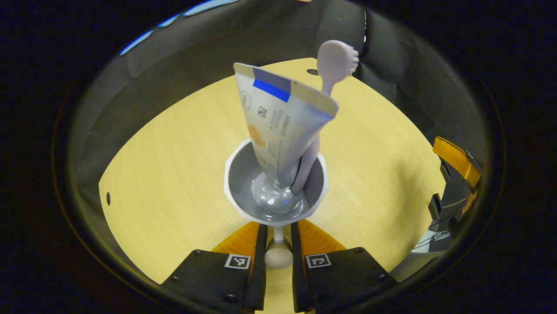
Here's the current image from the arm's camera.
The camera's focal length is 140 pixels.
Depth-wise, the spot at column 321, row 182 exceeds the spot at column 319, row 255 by 4.2 cm.
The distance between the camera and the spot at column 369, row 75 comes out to 50.4 cm.
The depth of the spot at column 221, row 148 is 26.5 cm.
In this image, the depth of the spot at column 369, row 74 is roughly 49.6 cm.
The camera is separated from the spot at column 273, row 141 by 7.0 cm.
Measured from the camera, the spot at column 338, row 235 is 18.9 cm away.
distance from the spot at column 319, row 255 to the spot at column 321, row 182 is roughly 6.4 cm
